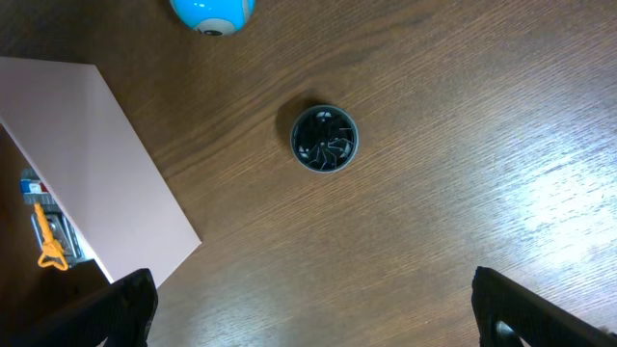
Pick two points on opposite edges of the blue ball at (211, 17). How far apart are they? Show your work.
Actual size ≈ 4.5 cm
Edge pixels: (180, 17), (249, 17)
Size in the image = 249 - 180 = 69 px
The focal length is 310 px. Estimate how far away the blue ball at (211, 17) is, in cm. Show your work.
Distance from the camera = focal length * actual size / size in the image = 310 * 4.5 / 69 = 20.2 cm
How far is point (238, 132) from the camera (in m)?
0.27
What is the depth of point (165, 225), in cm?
27.0
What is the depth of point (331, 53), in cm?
24.4
